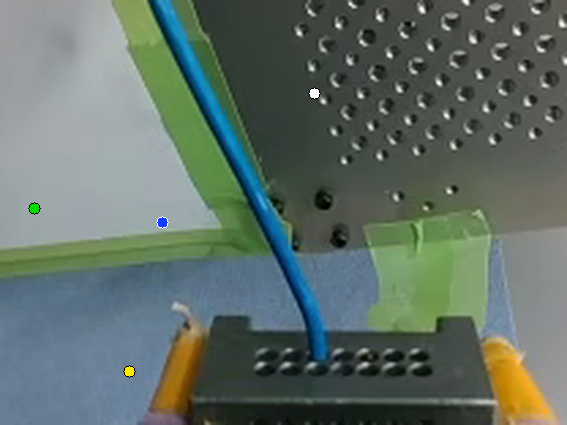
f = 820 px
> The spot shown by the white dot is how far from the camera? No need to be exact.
422 mm
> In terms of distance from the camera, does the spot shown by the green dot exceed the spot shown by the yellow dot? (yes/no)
No
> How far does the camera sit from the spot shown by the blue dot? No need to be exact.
514 mm
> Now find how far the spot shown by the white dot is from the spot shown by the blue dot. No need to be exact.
146 mm
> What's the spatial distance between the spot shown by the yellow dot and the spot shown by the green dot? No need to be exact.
193 mm
